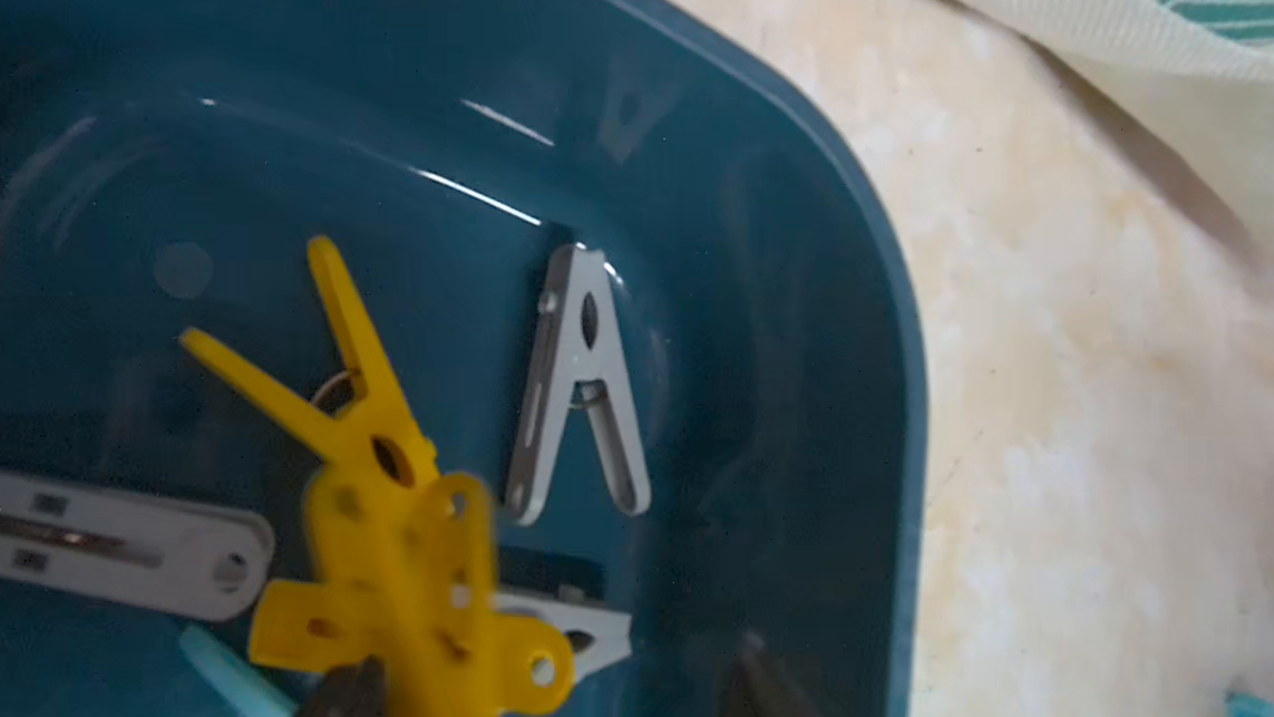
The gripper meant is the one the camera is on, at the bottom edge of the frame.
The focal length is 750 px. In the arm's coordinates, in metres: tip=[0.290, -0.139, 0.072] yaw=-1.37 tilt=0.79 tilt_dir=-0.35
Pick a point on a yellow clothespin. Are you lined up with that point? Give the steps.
Yellow clothespin: pixel (502, 669)
Where the gripper would land if lowered vertically: (472, 653)
Error right in the picture ≈ 0.006 m
Error up in the picture ≈ -0.003 m
Picture right, in the arm's axes = (cos(yaw), sin(yaw)) = (cos(-1.37), sin(-1.37)) = (0.199, -0.980)
Picture up, in the arm's axes = (-sin(yaw), cos(yaw)) = (0.980, 0.199)
Move = error right · picture right + error up · picture up = 0.006 · (0.199, -0.980) + (-0.003) · (0.980, 0.199) = (-0.002, -0.006) m
Goal = tip + move = (0.290, -0.139) + (-0.002, -0.006) = (0.288, -0.145) m
Distance to move = √((-0.002)² + (-0.006)²) = 0.006 m
Lined up (within 0.02 m)? 0.006 < 0.02, so yes
